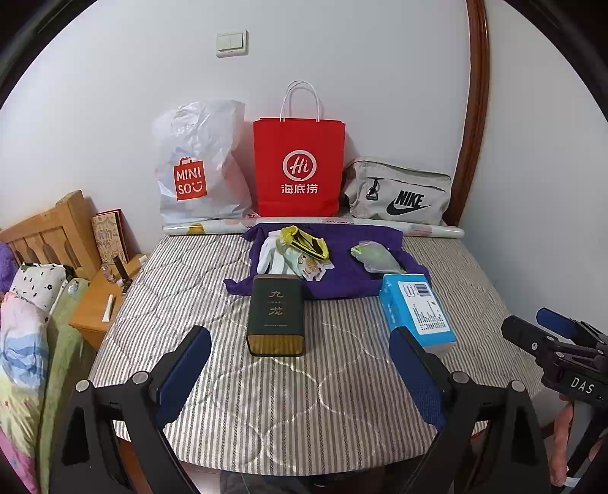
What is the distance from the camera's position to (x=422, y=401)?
0.071m

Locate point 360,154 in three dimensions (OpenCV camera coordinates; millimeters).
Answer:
(187, -344, 659)

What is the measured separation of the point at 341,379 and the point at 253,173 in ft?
1.850

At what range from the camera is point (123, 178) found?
23.83 inches

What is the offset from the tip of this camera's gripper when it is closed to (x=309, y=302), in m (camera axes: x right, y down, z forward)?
(0.016, 0.036, 0.294)

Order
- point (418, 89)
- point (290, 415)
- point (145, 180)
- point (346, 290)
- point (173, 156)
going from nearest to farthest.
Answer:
point (290, 415) → point (346, 290) → point (173, 156) → point (418, 89) → point (145, 180)

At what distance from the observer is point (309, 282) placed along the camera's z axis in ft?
1.346

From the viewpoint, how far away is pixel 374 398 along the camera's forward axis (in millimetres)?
285

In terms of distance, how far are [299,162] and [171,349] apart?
0.503 meters

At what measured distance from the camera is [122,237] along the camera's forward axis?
27.68 inches

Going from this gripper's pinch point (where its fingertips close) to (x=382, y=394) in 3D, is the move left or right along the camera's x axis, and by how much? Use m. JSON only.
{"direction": "right", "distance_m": 0.120}

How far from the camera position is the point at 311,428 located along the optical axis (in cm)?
25.2

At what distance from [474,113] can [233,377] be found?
1.005 meters

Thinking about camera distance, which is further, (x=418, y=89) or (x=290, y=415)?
(x=418, y=89)

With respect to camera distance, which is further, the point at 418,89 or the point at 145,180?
the point at 145,180

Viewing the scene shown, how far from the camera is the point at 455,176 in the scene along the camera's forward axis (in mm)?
703

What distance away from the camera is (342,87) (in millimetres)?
519

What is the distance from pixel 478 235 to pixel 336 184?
1.831 feet

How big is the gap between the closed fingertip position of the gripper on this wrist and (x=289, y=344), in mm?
199

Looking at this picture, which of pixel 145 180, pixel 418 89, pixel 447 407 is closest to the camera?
pixel 447 407

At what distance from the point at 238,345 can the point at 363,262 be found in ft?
1.001

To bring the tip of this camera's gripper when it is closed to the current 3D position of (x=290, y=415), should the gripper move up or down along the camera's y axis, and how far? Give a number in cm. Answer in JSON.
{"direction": "down", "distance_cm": 16.8}

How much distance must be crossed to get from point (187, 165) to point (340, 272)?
433 millimetres

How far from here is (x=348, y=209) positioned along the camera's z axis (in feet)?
2.358

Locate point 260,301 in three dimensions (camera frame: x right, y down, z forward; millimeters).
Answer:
(-59, 56, 340)

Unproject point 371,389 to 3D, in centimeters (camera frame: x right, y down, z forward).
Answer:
(10.5, 18.4, 29.7)
